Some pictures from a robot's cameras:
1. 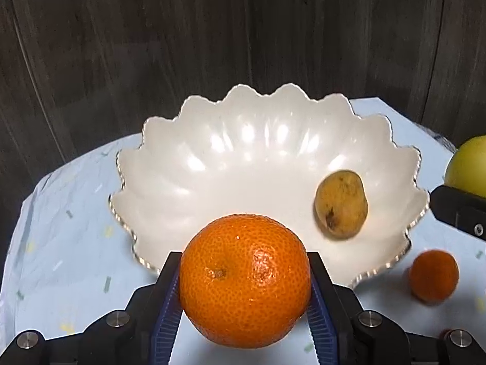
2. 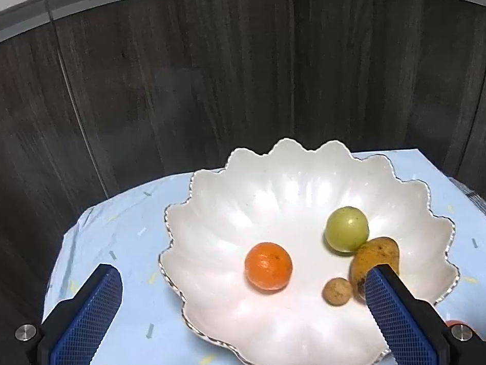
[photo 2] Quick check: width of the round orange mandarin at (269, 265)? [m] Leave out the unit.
0.05
